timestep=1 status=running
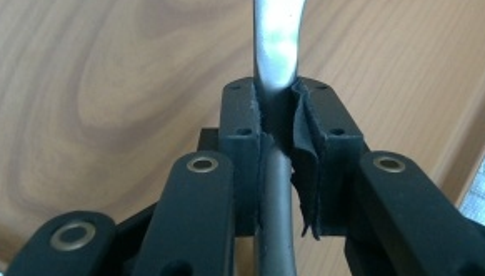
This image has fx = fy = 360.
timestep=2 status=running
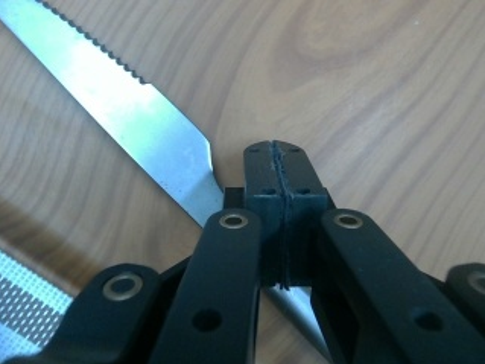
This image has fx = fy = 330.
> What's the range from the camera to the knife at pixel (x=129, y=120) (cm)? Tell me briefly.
Roughly 10.5 cm from the viewpoint.
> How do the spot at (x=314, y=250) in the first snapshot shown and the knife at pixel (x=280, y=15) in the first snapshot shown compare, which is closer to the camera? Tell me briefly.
It looks like the knife at pixel (x=280, y=15) in the first snapshot shown is nearer.
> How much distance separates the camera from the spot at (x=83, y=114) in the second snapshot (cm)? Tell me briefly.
Maybe 10.4 cm.
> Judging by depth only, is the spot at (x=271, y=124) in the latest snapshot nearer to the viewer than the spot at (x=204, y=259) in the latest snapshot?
Nope
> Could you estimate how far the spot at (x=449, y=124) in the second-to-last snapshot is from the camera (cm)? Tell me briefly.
About 17.1 cm.
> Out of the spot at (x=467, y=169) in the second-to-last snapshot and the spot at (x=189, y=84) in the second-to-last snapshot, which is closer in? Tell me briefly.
The spot at (x=189, y=84) in the second-to-last snapshot is closer.
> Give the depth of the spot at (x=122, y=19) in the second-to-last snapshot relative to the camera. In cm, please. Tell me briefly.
Approximately 13.4 cm.
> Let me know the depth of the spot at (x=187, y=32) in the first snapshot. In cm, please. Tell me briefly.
Around 14.0 cm.
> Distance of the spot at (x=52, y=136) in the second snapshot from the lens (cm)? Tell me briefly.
Close to 10.3 cm.
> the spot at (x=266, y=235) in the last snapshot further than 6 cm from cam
Yep
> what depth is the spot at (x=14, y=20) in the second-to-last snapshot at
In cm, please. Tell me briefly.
Roughly 12.4 cm from the viewpoint.
